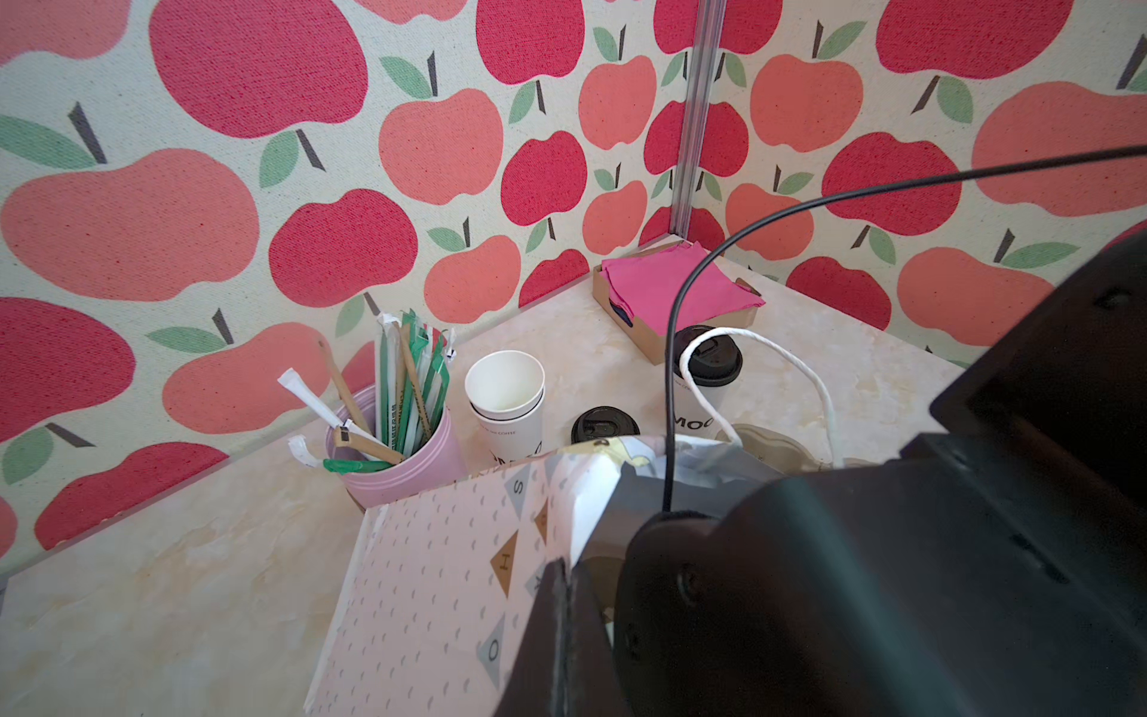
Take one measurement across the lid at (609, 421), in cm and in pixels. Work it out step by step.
True size ~ 7.8 cm
Endpoints: (573, 426), (632, 418)
Size in the image = sqrt((632 - 573)**2 + (426 - 418)**2) = 60 px
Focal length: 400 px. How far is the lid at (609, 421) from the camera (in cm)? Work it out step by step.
Distance from the camera = focal length * true size / size in the image = 400 * 7.8 / 60 = 52.0 cm
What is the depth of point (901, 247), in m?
0.656
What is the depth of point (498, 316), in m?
0.762
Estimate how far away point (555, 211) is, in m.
0.743
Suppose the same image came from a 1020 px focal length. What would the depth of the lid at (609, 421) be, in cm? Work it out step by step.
Distance from the camera = focal length * true size / size in the image = 1020 * 7.8 / 60 = 132.6 cm
